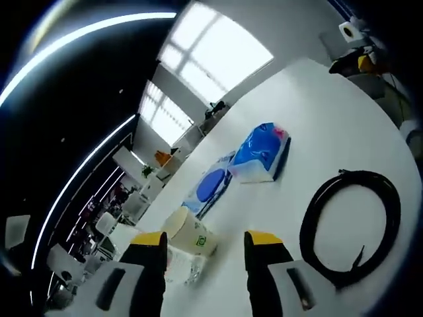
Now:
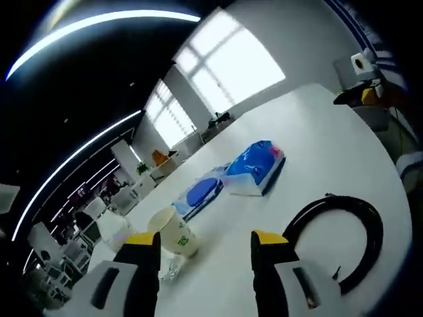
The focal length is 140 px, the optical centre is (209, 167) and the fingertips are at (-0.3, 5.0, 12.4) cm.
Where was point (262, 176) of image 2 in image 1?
[271, 160]
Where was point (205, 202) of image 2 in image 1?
[217, 195]
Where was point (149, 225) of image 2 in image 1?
[163, 230]
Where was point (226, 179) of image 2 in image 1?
[234, 169]
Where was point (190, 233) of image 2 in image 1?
[207, 231]
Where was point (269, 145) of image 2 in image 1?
[272, 127]
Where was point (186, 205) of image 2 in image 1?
[198, 201]
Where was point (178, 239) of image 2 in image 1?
[195, 240]
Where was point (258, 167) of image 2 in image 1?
[265, 151]
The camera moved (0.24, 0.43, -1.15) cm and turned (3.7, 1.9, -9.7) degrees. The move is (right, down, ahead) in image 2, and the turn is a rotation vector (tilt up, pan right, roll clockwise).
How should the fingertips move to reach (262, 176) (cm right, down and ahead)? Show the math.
Same point in image 1: (271, 160)
Lens distortion: small
Corrected for the turn = (271, 160) rotated by (-3.7, -1.9, 9.7) degrees = (265, 179)
Shift in x = 265 - 262 = 3 px, too small to triangulate
Depth by eye ~ 24.8 cm
Right of the camera ~ 10.0 cm
Down from the camera ~ 1.7 cm
Offset = (right, down, depth) - fingertips = (10.0, 1.7, 24.8) - (-0.3, 5.0, 12.4) = (10.3, -3.3, 12.4) cm
Between the fingers? no
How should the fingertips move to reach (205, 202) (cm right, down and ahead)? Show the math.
Same point in image 1: (217, 195)
Lens distortion: small
Corrected for the turn = (217, 195) rotated by (-3.7, -1.9, 9.7) degrees = (207, 205)
Shift in y = 205 - 202 = 3 px, too small to triangulate
Depth by eye ~ 34.8 cm
Right of the camera = (x - centre x) * depth / focal length = (205 - 209) * 34.8 / 140 = -1.0 cm
Down from the camera = (y - centre y) * depth / focal length = (202 - 167) * 34.8 / 140 = 8.7 cm
Offset = (right, down, depth) - fingertips = (-1.0, 8.7, 34.8) - (-0.3, 5.0, 12.4) = (-0.7, 3.7, 22.4) cm
Between the fingers? no
